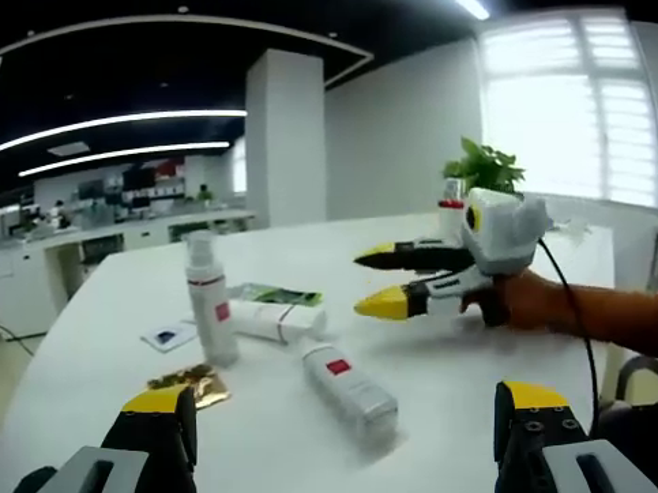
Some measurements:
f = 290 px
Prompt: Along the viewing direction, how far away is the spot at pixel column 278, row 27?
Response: About 2.218 meters.

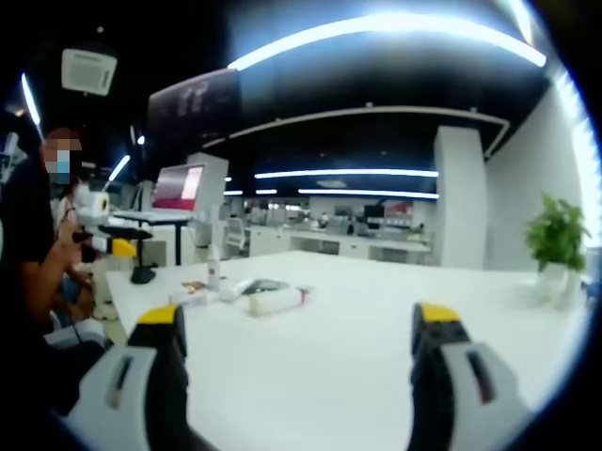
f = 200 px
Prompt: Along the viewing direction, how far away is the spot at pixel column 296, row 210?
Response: About 5.033 meters.

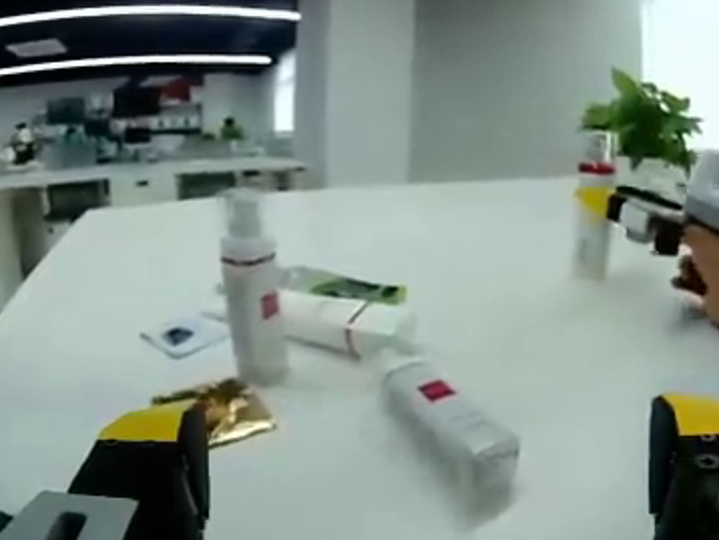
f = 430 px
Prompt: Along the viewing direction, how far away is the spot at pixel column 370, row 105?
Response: About 2.892 meters.

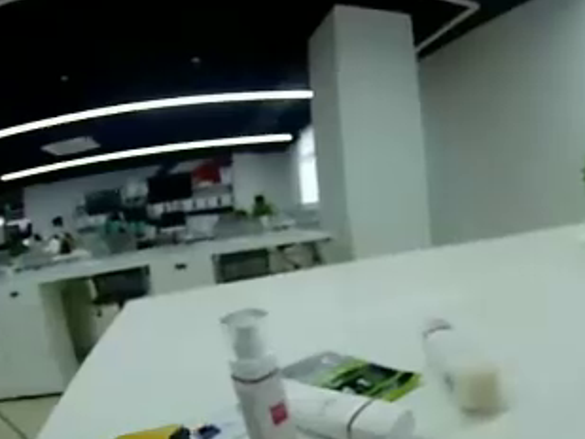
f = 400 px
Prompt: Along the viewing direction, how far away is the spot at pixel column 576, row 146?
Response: About 2.228 meters.

